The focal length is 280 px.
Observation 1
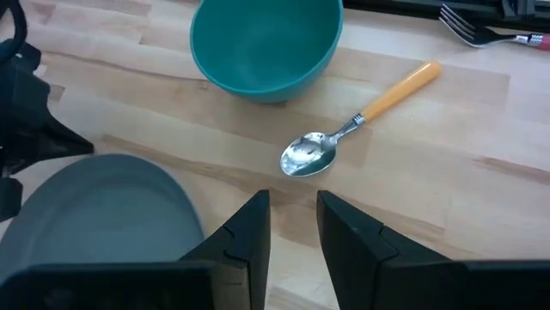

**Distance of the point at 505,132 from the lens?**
Approx. 10.3 inches.

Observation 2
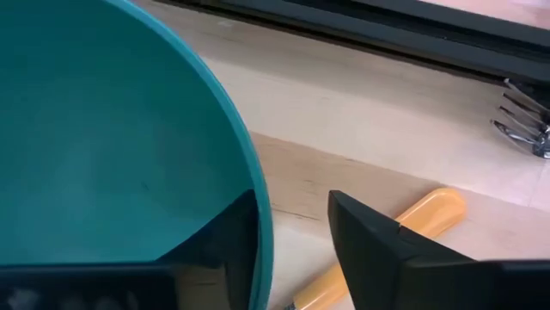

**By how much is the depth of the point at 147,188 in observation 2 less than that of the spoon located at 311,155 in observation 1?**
5.4 inches.

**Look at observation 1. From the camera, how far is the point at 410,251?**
Approx. 2.5 inches.

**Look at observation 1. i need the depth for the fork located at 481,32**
Approx. 11.3 inches.

